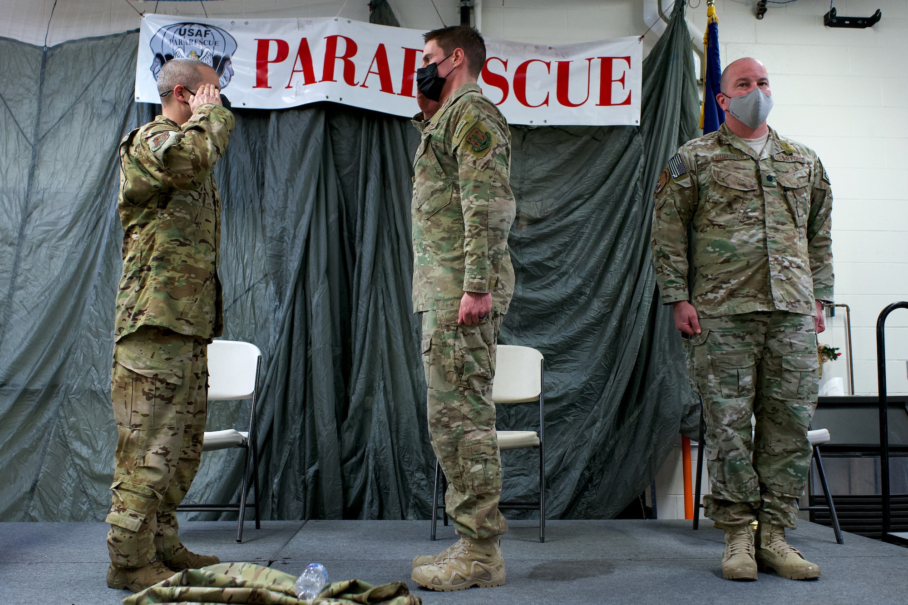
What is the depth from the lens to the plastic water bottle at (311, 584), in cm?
150.2
